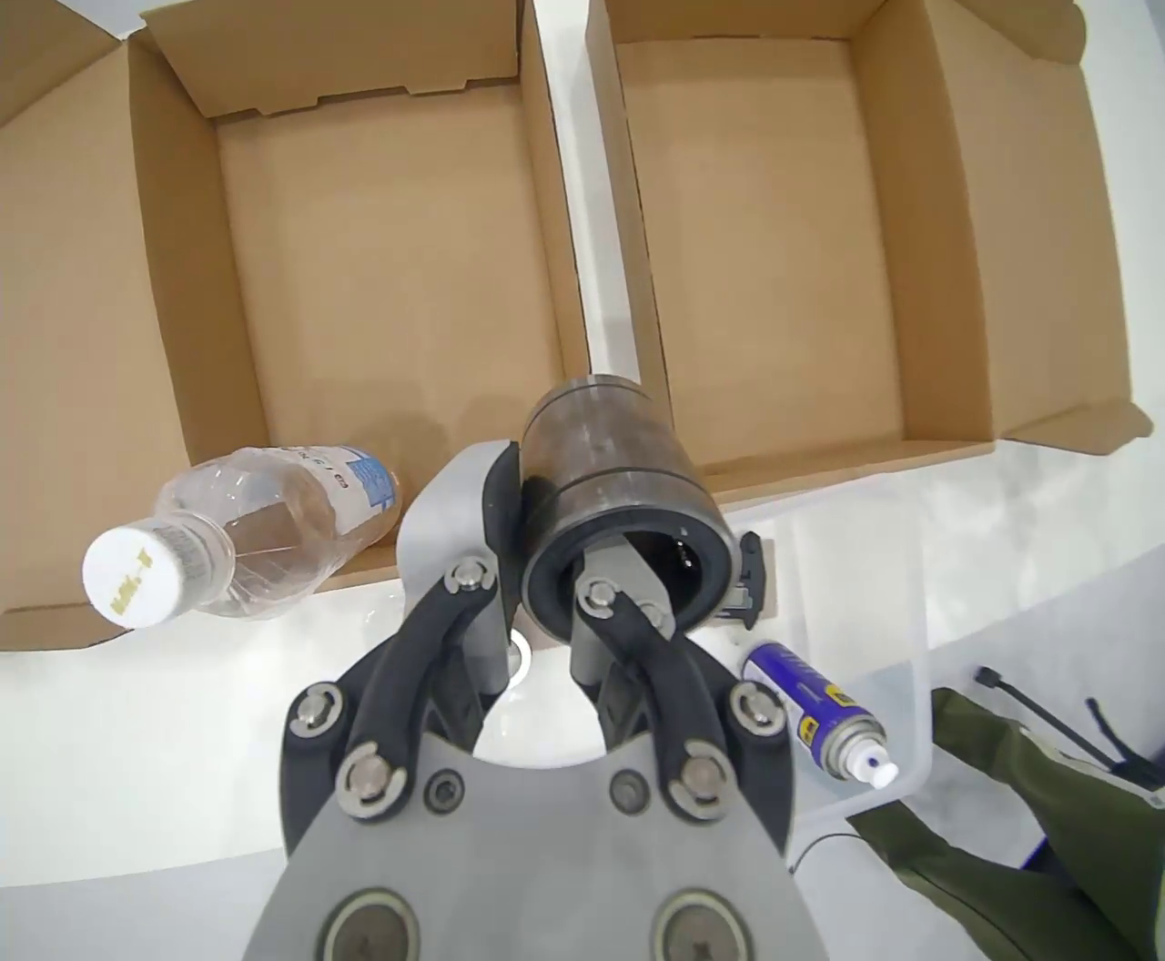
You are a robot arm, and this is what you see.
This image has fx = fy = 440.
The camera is 305 mm above the table.
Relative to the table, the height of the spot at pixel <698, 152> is 0 mm.
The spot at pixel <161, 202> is 53 mm above the table.
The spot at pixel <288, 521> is 138 mm above the table.
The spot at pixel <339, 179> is 0 mm above the table.
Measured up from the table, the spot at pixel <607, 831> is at 255 mm.
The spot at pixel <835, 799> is 91 mm above the table.
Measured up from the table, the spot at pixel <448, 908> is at 260 mm.
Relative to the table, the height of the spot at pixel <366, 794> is 250 mm.
